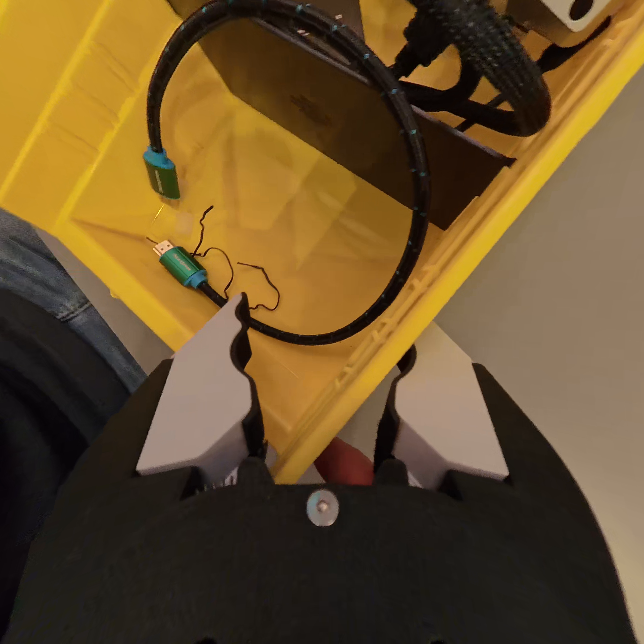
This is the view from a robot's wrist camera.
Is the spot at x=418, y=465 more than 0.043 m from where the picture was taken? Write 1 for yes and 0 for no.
1
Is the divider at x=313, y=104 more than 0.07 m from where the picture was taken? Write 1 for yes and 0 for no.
1
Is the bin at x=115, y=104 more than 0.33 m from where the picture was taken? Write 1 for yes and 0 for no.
0
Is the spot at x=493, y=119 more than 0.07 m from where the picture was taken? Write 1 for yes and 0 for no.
1
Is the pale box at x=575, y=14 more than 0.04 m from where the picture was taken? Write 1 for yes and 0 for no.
1
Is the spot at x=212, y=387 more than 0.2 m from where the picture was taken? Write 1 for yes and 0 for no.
0
